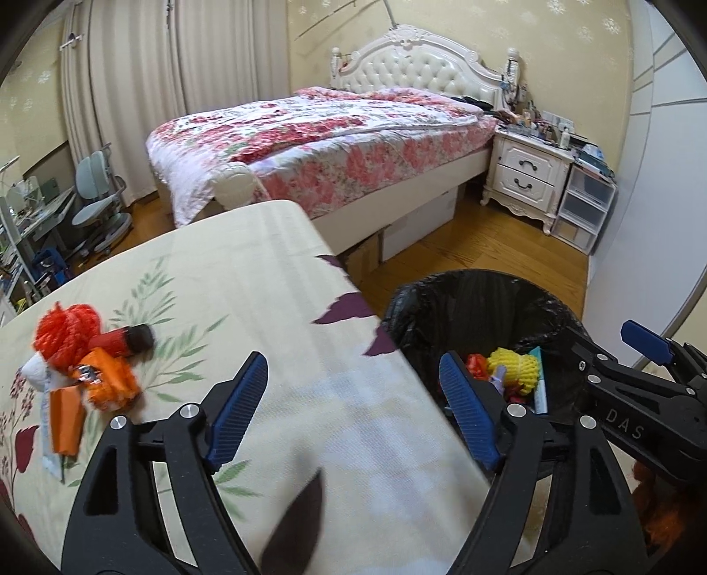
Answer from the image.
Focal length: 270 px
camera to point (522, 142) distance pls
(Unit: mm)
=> 1240 millimeters
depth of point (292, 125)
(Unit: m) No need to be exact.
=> 0.67 meters
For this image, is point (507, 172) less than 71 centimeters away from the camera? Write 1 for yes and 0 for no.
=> 0
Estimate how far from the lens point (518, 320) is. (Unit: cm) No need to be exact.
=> 33 centimeters
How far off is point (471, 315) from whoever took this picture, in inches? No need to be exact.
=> 13 inches
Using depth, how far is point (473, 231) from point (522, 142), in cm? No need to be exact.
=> 66 centimeters
